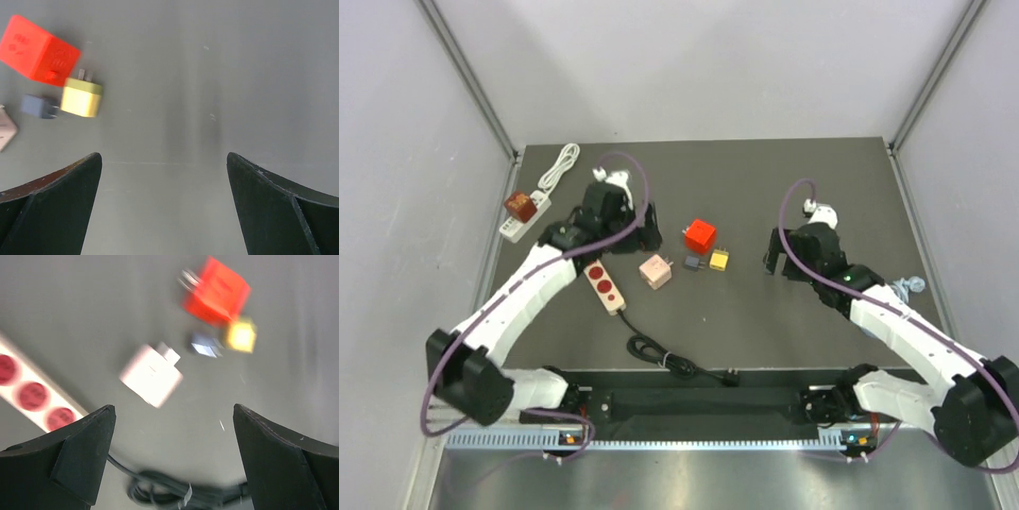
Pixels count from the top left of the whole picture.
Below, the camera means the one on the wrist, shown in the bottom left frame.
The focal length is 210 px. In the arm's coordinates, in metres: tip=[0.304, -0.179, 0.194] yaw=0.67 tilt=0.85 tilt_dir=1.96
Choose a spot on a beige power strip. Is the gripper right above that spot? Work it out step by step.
Beige power strip: pixel (31, 395)
Spot straight below the gripper: (146, 391)
Offset right in the image: about -0.139 m
Offset up in the image: about -0.003 m
Image right, in the arm's axes = (cos(yaw), sin(yaw)) = (cos(0.67), sin(0.67)) = (0.784, 0.621)
Image up, in the arm's axes = (-sin(yaw), cos(yaw)) = (-0.621, 0.784)
Move = offset right * image right + offset up * image up = -0.139 * (0.784, 0.621) + (-0.003) * (-0.621, 0.784) = (-0.107, -0.089) m
Goal = tip + move = (0.304, -0.179) + (-0.107, -0.089) = (0.197, -0.268) m
Distance to move = sqrt((-0.107)^2 + (-0.089)^2) = 0.139 m
Lined up (within 0.02 m)? 0.139 >= 0.02, so no
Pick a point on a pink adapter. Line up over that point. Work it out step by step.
Pink adapter: pixel (152, 375)
Spot straight below the gripper: (146, 391)
Offset right in the image: about 0.007 m
Offset up in the image: about 0.022 m
Image right, in the arm's axes = (cos(yaw), sin(yaw)) = (cos(0.67), sin(0.67)) = (0.784, 0.621)
Image up, in the arm's axes = (-sin(yaw), cos(yaw)) = (-0.621, 0.784)
Move = offset right * image right + offset up * image up = 0.007 * (0.784, 0.621) + 0.022 * (-0.621, 0.784) = (-0.008, 0.022) m
Goal = tip + move = (0.304, -0.179) + (-0.008, 0.022) = (0.296, -0.157) m
Distance to move = sqrt((-0.008)^2 + 0.022^2) = 0.023 m
Already lined up (within 0.02 m)? 0.023 >= 0.02, so no
